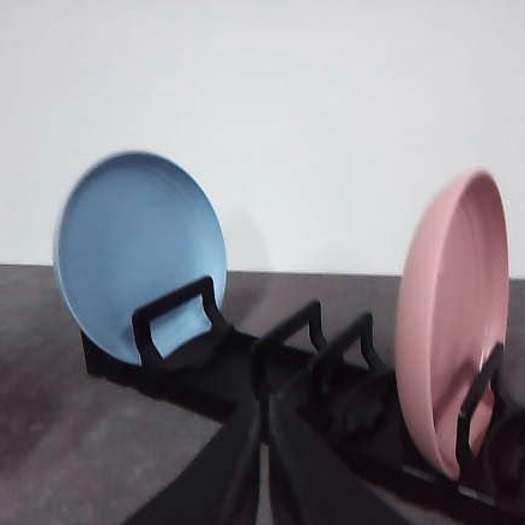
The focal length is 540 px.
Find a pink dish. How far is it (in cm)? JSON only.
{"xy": [452, 296], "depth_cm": 39.6}
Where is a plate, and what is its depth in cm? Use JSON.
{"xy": [138, 234], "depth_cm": 52.1}
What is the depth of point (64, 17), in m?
0.699
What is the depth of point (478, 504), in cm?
33.0
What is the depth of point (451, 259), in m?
0.384
